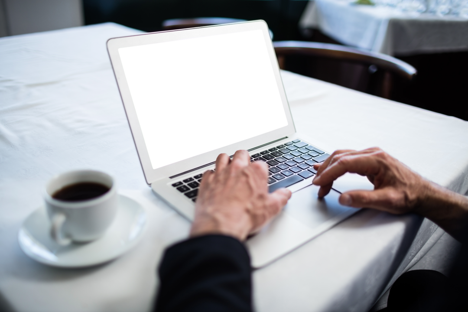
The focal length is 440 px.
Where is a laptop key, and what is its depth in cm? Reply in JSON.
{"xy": [285, 183], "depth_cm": 65.5}
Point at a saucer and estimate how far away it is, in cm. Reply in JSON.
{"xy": [83, 251], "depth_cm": 51.1}
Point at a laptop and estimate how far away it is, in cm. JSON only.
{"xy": [217, 119], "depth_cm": 71.1}
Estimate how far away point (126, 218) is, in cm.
56.3
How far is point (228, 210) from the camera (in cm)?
52.7
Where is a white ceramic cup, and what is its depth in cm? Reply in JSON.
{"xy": [81, 210], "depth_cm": 49.5}
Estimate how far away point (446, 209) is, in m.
0.62
